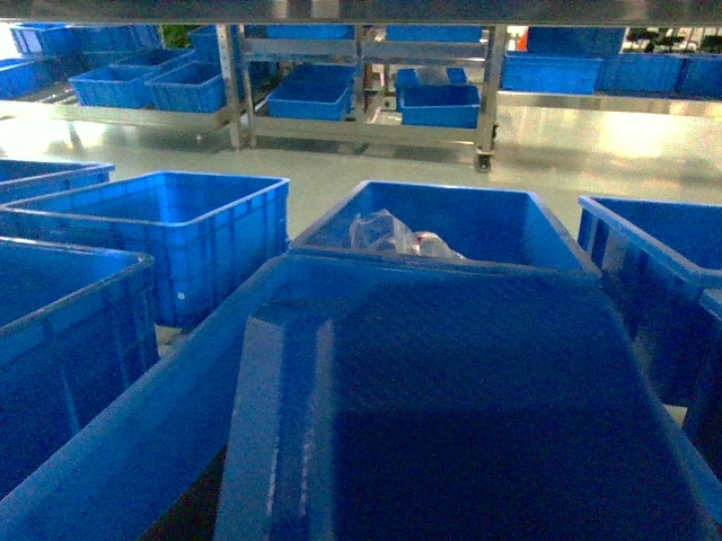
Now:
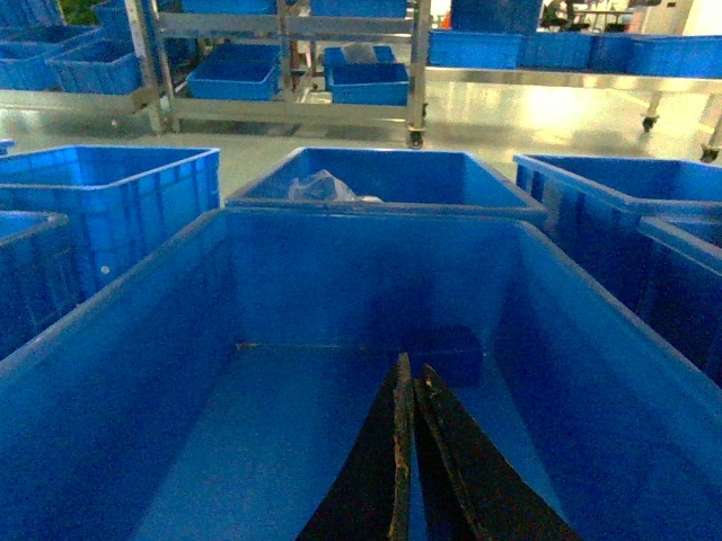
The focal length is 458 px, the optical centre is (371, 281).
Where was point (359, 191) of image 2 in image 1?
[418, 228]
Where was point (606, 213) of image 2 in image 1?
[668, 278]
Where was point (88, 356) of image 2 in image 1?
[160, 411]
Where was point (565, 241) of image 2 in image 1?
[626, 297]
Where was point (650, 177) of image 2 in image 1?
out of view
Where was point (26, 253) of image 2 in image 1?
[119, 292]
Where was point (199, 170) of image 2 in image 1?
[269, 201]
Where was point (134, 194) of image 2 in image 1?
[211, 228]
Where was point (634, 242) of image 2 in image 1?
[696, 315]
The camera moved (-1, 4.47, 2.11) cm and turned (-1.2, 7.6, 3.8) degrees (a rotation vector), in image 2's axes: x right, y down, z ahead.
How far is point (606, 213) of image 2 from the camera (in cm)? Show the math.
Match in image 1: (668, 278)
Lens distortion: small
Without the rotation = (668, 278) rotated by (1.2, -7.6, -3.8) degrees = (587, 253)
Parallax in y = 253 − 213 = 40 px
Pixels from centre = 253 − 281 = -28 px
Depth = (focal length × move down − pixels from centre × move ahead) ÷ parallax = (458 × 4.47 − (-28) × 2.11) ÷ 40 = (2047.26 − (-59.08)) ÷ 40 = 2106.34 ÷ 40 = 52.7 cm
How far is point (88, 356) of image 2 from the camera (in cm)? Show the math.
Match in image 1: (160, 411)
Lens distortion: small
Without the rotation = (160, 411) rotated by (1.2, -7.6, -3.8) degrees = (93, 426)
Parallax in y = 426 − 356 = 70 px
Pixels from centre = 426 − 281 = 145 px
Depth = (focal length × move down − pixels from centre × move ahead) ÷ parallax = (458 × 4.47 − 145 × 2.11) ÷ 70 = (2047.26 − 305.95) ÷ 70 = 1741.31 ÷ 70 = 24.9 cm
